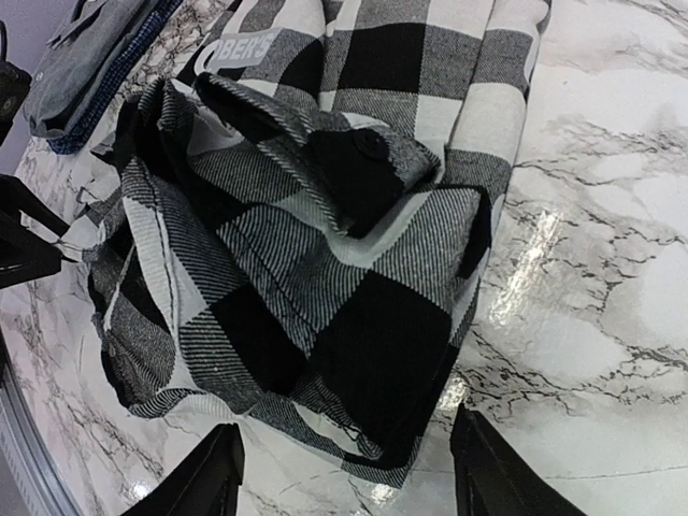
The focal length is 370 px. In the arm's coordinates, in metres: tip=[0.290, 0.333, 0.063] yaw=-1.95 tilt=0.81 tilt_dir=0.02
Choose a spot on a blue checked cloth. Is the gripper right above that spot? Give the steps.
Blue checked cloth: at (70, 144)
Spot straight below the gripper: (388, 415)
Error right in the picture ≈ -0.305 m
Error up in the picture ≈ 0.220 m
Picture right, in the arm's axes = (cos(yaw), sin(yaw)) = (cos(-1.95), sin(-1.95)) = (-0.370, -0.929)
Picture up, in the arm's axes = (-sin(yaw), cos(yaw)) = (0.929, -0.370)
Move = error right × picture right + error up × picture up = -0.305 × (-0.370, -0.929) + 0.220 × (0.929, -0.370) = (0.317, 0.202) m
New position = tip + move = (0.290, 0.333) + (0.317, 0.202) = (0.607, 0.535) m
Length of the move = √(0.317² + 0.202²) = 0.376 m
Lined up (within 0.02 m)? 0.376 ≥ 0.02, so no
